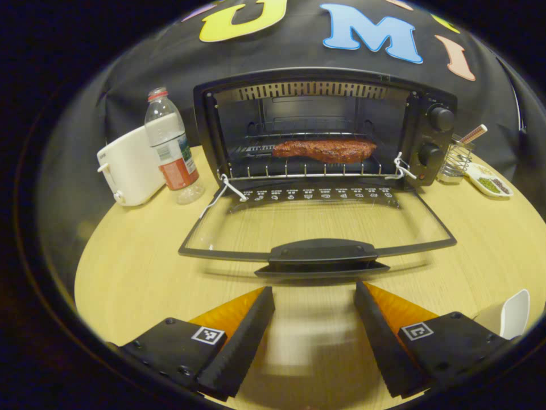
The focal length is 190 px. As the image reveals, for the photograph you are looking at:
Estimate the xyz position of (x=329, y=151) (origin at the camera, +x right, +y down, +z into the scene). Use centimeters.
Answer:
(7.1, -8.0, 21.9)

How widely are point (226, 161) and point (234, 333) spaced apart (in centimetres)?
25.5

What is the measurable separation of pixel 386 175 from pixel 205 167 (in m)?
0.41

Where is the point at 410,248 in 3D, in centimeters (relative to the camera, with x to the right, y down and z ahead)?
(12.1, 4.5, 12.3)

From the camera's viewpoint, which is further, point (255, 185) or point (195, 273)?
point (255, 185)

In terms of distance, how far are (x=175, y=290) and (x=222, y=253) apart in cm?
10.4

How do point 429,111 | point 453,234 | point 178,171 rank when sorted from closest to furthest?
point 429,111, point 453,234, point 178,171

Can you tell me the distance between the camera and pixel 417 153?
192mm

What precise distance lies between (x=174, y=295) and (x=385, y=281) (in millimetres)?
244

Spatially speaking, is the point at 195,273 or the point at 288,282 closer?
the point at 288,282

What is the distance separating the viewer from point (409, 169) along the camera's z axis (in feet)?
0.69

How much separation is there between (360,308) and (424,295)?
0.08 metres

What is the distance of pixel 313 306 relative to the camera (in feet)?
0.47

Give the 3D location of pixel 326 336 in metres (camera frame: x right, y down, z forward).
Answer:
(0.039, 0.133, 0.116)

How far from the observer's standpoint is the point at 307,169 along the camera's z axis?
0.899ft

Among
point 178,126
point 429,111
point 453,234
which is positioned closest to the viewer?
point 429,111

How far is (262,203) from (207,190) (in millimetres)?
137

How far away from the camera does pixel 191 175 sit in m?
0.31

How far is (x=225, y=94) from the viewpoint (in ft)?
0.64

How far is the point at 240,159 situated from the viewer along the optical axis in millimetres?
315

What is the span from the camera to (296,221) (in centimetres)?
24.2

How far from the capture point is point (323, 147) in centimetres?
22.2

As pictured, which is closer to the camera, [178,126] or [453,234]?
[453,234]
